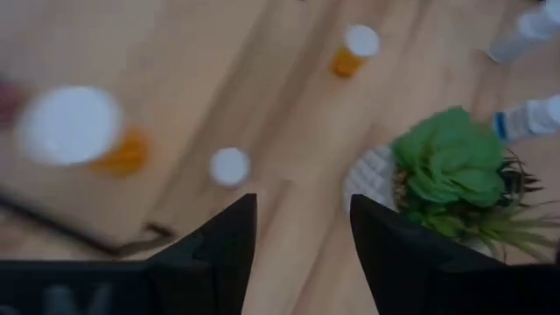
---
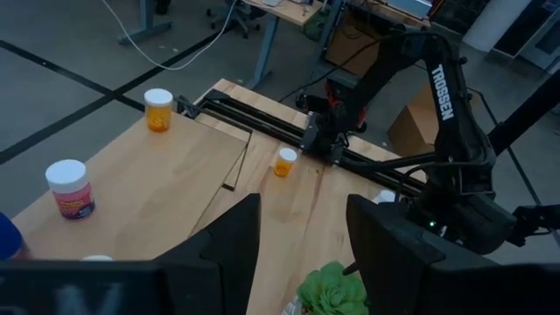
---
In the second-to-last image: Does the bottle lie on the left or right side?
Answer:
Right.
